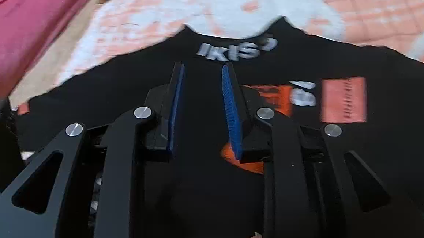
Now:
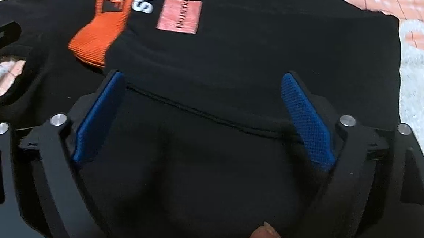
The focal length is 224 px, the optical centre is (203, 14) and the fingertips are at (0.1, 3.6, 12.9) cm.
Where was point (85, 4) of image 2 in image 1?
[97, 100]
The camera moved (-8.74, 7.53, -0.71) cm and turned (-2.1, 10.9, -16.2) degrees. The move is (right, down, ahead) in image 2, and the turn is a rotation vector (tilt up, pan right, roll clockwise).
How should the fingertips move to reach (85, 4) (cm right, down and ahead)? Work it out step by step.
Same point in image 1: (97, 100)
Lens distortion: too large to triangulate
Depth ~ 26.2 cm
Right of the camera ~ -15.4 cm
Down from the camera ~ -1.3 cm
From the fingertips = (right, down, depth) - fingertips = (-15.4, -1.3, 26.2) - (0.1, 3.6, 12.9) = (-15.5, -4.9, 13.3) cm
Between the fingers? no
